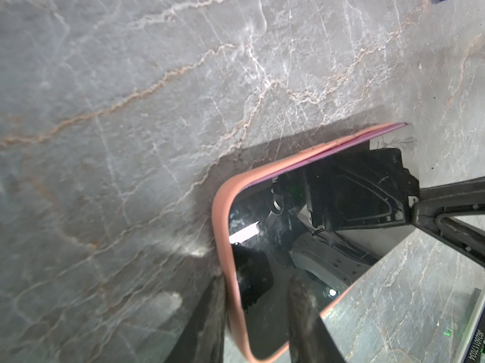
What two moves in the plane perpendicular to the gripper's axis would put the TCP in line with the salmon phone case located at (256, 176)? right by 0.002 m and up by 0.032 m
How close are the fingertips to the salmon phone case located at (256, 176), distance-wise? 0.040 m
